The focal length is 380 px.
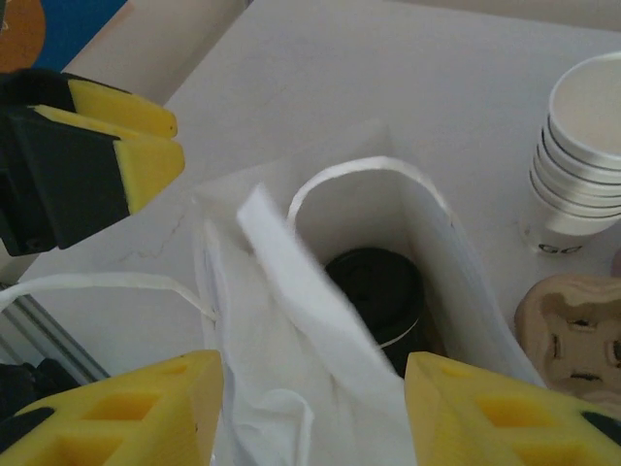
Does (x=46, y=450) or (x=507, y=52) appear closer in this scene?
(x=46, y=450)

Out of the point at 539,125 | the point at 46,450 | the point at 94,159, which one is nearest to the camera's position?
the point at 46,450

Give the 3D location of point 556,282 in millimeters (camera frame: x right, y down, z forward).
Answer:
(206, 41, 314)

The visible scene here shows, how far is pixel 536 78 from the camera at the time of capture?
48.8 centimetres

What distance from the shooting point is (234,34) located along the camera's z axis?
0.71m

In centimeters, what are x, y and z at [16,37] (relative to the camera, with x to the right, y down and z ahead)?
(-39.9, -26.7, 51.7)

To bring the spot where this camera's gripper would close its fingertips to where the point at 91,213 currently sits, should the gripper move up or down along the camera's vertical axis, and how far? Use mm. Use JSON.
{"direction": "up", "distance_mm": 43}

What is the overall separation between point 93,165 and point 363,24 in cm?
58.6

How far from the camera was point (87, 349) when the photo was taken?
49.7cm

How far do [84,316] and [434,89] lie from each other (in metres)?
0.57

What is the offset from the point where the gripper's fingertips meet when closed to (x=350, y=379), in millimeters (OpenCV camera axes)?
(15, 25, 58)

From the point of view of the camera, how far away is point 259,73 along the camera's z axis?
2.115 ft

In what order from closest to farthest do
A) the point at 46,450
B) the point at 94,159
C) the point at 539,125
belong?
the point at 46,450
the point at 94,159
the point at 539,125

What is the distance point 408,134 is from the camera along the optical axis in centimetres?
50.6

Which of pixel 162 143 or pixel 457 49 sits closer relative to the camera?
pixel 162 143

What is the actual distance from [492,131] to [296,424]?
44.8 cm

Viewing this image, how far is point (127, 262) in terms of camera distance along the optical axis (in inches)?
21.36

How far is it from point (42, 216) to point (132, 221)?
0.43 m

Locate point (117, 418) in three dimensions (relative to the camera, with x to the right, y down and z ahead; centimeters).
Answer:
(-3.7, 3.6, 7.3)

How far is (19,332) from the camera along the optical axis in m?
0.54

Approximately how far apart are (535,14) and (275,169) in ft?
1.80

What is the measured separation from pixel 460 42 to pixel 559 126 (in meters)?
0.37

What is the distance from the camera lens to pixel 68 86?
0.22 meters

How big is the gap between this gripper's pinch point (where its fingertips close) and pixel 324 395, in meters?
0.07

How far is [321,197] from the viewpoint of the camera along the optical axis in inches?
8.32

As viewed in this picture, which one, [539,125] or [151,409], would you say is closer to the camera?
[151,409]

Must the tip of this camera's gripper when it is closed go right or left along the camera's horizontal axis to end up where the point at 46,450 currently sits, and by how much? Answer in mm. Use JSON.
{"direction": "left", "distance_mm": 40}
